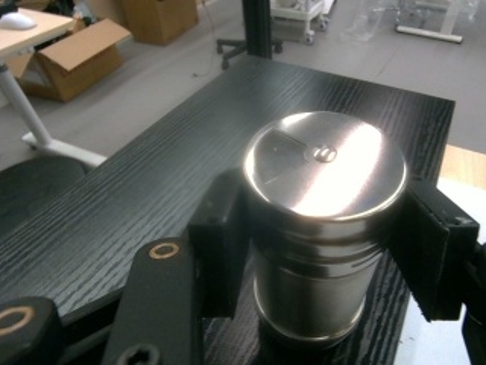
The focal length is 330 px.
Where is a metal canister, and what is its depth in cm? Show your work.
Pixel: (325, 168)
Edge pixels: (249, 205), (379, 250)
Apparent size = √((379 − 249)² + (250 − 205)²) = 138 px
True size ≈ 3.0 cm
Distance from the camera = focal length × true size / apparent size = 330 × 3.0 / 138 = 7.2 cm
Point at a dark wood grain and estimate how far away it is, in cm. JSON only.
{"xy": [61, 260], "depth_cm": 16.0}
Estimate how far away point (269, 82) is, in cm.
28.2
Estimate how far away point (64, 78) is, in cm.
177.7
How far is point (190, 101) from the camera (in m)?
0.260
